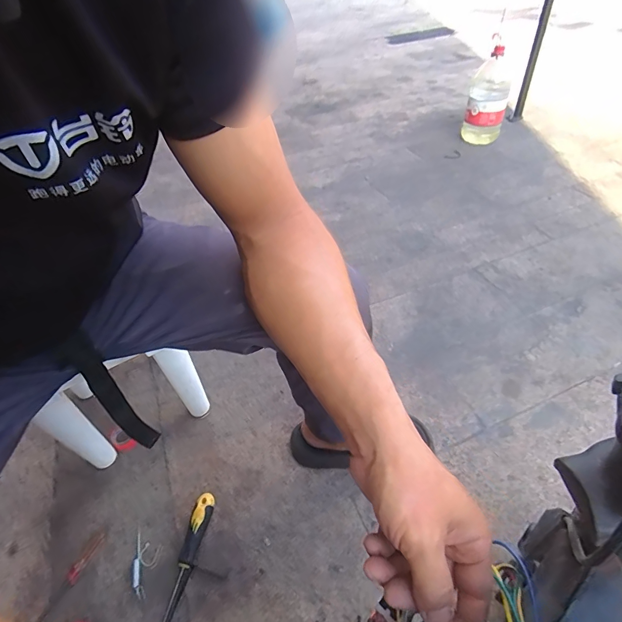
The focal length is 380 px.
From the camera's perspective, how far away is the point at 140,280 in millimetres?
440

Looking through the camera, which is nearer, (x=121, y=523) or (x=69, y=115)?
(x=69, y=115)

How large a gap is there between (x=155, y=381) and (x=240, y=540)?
404 millimetres

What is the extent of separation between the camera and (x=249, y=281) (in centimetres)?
32.9

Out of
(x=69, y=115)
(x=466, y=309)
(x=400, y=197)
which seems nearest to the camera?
(x=69, y=115)

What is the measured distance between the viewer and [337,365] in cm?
28.4

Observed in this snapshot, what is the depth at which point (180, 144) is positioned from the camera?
265mm

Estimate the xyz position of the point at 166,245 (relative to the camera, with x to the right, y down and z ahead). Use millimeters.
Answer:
(-168, -76, 443)

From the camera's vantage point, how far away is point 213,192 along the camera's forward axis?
304 millimetres

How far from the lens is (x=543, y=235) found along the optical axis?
113.2 centimetres

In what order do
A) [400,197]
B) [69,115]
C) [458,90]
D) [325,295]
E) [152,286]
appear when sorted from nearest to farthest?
[69,115], [325,295], [152,286], [400,197], [458,90]

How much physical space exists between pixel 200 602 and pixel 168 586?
0.058m

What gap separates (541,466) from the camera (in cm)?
67.9

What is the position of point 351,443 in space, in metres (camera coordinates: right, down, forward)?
(0.029, 0.096, 0.277)

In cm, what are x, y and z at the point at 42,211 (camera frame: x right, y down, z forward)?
(-16.5, -6.1, 23.3)

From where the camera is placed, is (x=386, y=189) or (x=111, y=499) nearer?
(x=111, y=499)

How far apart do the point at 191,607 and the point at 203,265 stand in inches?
20.55

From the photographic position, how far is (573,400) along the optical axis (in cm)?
78.9

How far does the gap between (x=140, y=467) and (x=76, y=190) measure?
64.5 centimetres

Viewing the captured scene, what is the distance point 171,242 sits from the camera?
1.459 feet

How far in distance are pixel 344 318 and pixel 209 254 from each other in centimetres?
19.6

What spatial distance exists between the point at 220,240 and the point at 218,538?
19.92 inches

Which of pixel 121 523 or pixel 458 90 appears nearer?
pixel 121 523
